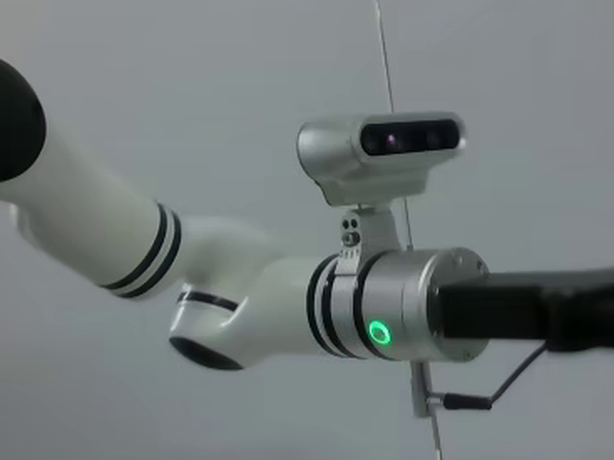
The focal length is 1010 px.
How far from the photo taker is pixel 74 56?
2.592ft

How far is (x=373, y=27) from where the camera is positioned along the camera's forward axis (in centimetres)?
79.6

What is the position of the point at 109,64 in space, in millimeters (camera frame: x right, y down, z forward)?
(-153, -129, 791)

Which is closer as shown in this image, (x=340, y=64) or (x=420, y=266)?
(x=420, y=266)

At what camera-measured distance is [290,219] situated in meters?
0.80

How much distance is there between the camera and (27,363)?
2.653ft

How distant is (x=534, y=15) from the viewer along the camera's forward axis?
799 mm

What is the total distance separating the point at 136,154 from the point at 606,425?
0.43 meters

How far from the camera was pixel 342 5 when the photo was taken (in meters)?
0.79

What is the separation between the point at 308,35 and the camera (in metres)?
0.79

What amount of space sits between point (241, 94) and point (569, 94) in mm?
260

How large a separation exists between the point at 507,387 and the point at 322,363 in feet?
0.49

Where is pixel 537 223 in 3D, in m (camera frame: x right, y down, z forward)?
(0.184, -0.005, 0.805)

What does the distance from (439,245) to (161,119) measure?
0.24 metres

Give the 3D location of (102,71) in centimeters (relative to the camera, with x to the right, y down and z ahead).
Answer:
(-15.8, -12.3, 79.1)

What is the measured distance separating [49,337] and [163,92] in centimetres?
21.3

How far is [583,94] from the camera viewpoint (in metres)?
0.80

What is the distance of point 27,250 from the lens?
80.5 cm

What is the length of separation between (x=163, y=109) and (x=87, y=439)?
0.27 m

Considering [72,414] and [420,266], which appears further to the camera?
[72,414]
